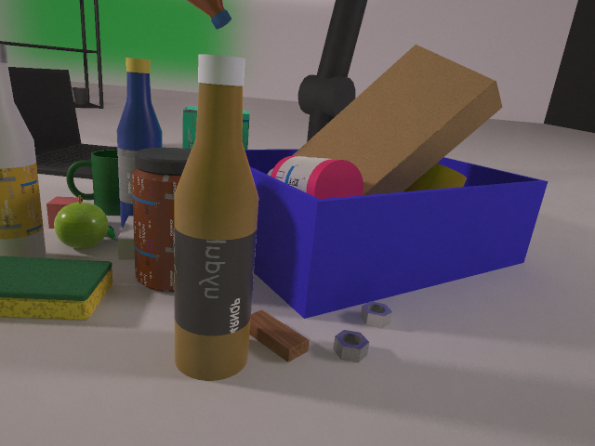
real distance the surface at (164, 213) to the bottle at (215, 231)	14.4 cm
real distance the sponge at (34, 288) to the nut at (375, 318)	31.5 cm
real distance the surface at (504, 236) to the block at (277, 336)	36.5 cm
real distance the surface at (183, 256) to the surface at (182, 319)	5.0 cm
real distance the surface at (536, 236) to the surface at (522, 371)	44.6 cm
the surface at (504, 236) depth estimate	56.4 cm
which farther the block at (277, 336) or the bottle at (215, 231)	The block
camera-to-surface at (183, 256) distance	28.7 cm
